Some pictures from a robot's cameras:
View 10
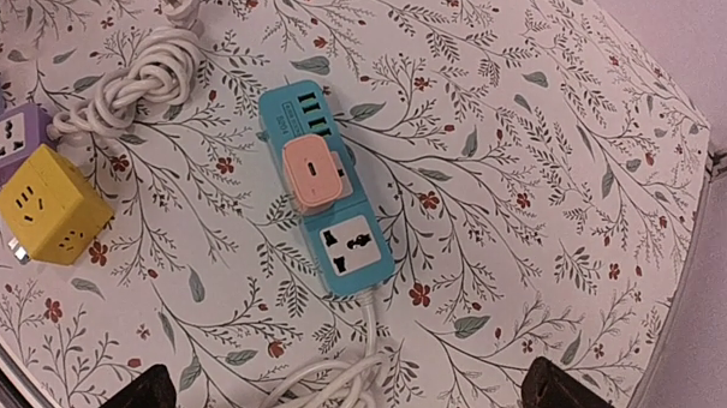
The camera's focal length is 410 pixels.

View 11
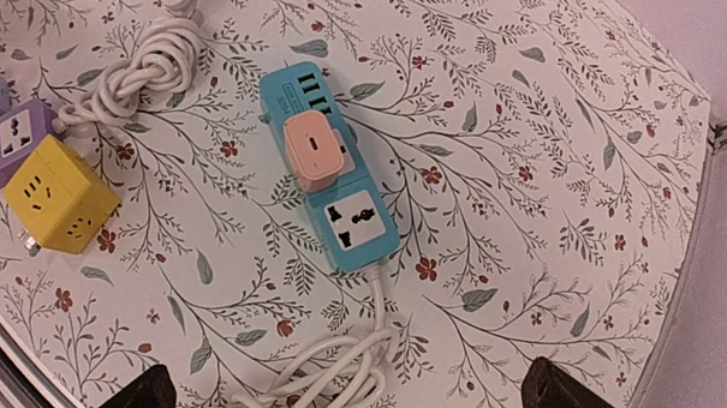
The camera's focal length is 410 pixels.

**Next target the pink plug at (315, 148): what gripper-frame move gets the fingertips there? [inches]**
left by 0.7; up by 0.0; forward by 6.7

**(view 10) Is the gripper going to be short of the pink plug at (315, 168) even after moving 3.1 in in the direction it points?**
Yes.

